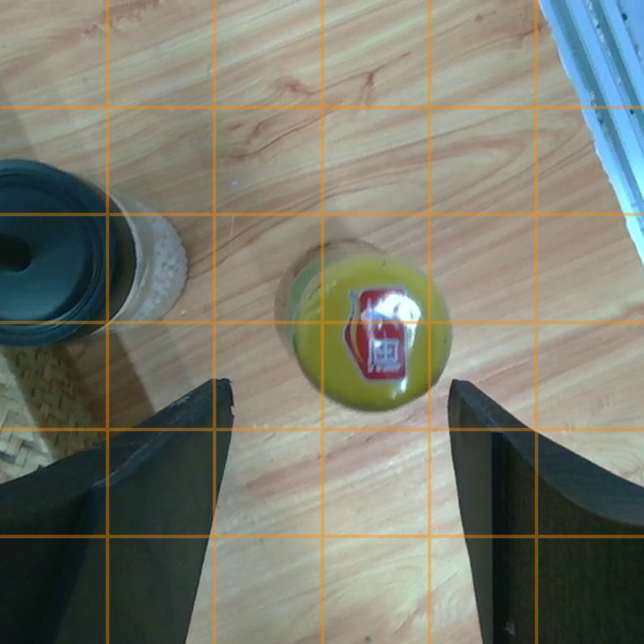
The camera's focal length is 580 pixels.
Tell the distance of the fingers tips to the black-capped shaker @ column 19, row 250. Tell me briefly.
11.0 cm away.

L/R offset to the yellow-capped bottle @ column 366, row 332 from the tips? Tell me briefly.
Estimate: 0.7 cm right.

